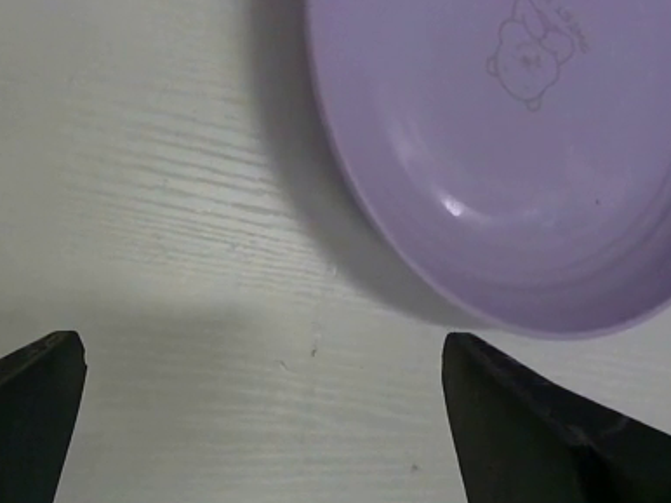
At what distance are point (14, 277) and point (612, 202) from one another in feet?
0.680

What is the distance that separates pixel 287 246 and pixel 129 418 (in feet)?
0.228

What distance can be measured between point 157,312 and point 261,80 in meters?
0.076

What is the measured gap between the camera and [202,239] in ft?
0.657

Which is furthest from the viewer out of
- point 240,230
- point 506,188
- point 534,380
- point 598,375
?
point 598,375

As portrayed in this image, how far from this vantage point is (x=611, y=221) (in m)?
0.258

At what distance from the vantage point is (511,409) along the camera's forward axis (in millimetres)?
109

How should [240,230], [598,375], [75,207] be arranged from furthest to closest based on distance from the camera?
[598,375] → [240,230] → [75,207]

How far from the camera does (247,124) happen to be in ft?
0.672

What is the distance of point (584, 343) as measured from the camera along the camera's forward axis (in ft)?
0.873

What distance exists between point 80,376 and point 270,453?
80mm

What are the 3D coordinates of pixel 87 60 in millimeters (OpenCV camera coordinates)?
(-69, -53, 186)

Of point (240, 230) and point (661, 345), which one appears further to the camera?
point (661, 345)

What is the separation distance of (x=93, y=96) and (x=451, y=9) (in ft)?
0.390

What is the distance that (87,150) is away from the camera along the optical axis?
186 mm

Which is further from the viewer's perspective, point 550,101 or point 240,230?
point 550,101

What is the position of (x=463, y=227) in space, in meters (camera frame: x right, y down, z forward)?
(0.043, -0.008, 0.234)

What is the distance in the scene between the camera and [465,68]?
232mm

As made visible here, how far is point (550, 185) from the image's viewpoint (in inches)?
9.81

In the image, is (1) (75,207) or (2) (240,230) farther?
(2) (240,230)

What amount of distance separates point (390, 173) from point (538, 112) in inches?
2.53

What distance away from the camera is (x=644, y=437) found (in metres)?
0.089

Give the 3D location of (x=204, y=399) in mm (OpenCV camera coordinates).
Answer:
(-39, 44, 200)
